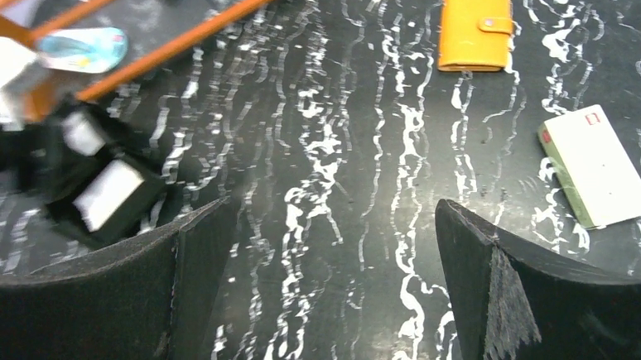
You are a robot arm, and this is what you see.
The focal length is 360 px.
the orange card holder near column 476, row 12 L-R distance from jaws (centimeters; positive means right):
16.2
